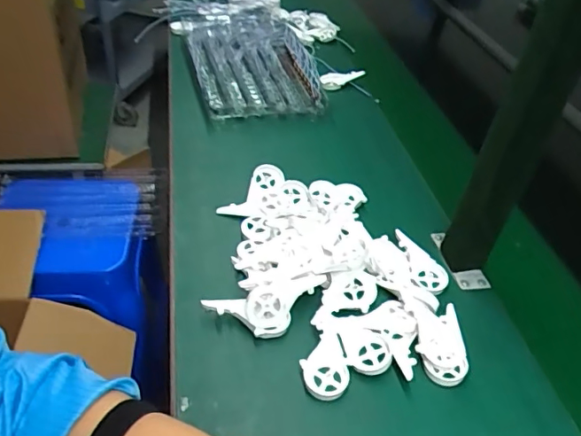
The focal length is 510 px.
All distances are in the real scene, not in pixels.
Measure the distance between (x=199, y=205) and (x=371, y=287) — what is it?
259mm

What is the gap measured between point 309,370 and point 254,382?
56 mm

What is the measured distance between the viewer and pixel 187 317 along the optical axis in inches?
21.74

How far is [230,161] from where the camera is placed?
0.76 m

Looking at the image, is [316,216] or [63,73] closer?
[316,216]

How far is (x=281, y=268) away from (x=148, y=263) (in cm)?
49.6

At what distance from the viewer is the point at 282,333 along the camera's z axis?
1.778ft

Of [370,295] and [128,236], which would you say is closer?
[370,295]

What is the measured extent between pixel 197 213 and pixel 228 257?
107 mm

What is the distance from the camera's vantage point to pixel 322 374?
0.51m

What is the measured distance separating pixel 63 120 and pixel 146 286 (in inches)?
15.42

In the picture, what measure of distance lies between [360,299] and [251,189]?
0.23 metres

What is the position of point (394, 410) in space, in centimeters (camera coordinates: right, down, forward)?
(10.1, 18.6, 48.9)

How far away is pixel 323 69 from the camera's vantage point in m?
1.02

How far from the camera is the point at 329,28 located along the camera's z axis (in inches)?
46.37

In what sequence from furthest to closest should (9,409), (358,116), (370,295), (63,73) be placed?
(63,73) > (358,116) > (370,295) > (9,409)

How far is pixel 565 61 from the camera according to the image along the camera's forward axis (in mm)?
468

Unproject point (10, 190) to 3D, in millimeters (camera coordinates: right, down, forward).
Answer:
(-584, -56, 1066)

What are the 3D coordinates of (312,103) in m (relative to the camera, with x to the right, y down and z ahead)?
(0.039, -0.205, 0.908)

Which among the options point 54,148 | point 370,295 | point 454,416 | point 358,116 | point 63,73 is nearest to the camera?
point 454,416

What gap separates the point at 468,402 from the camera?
0.51m

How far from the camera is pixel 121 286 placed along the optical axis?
0.98 metres

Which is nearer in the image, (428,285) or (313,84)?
(428,285)
